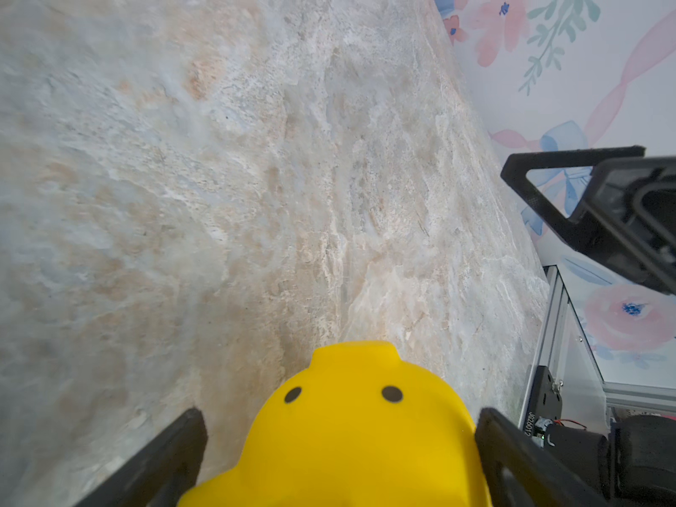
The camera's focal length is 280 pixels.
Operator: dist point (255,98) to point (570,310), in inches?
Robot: 24
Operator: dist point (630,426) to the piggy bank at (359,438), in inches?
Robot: 14
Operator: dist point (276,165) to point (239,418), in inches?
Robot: 6
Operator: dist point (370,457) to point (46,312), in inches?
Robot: 5
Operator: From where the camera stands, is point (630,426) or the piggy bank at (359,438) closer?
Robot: piggy bank at (359,438)
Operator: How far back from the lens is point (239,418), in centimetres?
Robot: 14
